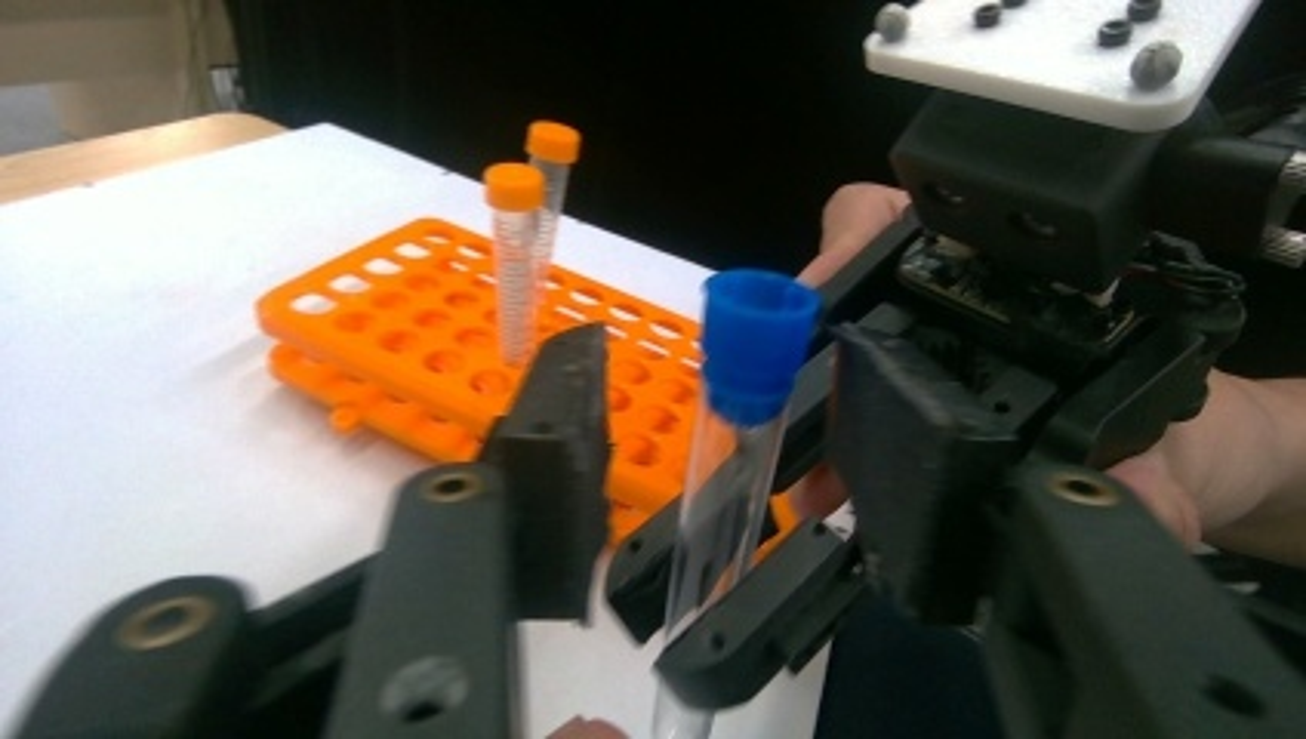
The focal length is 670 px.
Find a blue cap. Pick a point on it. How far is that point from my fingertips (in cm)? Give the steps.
Where the fingertips would meet: at (712, 381), depth: about 11.2 cm
Blue cap: at (740, 361), depth: about 8.6 cm
Forward = object depth - fingertip depth = 8.6 - 11.2 = -2.6 cm
Right of the fingertips: about 0.1 cm
Down from the fingertips: about -0.3 cm
Straight-line distance = sqrt(forward^2 + right^2 + down^2) = sqrt((-2.6)^2 + 0.1^2 + (-0.3)^2) = 2.6 cm
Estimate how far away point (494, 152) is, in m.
1.255
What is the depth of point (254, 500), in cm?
26.0
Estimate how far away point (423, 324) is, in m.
0.299
